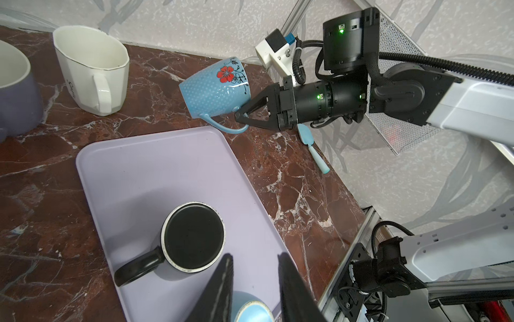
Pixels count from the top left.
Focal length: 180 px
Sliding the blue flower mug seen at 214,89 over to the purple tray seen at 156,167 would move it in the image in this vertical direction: down.
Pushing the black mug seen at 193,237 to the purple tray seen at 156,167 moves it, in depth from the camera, farther
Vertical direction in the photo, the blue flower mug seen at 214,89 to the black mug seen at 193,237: down.
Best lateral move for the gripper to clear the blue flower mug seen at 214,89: right.
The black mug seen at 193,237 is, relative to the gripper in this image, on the left.
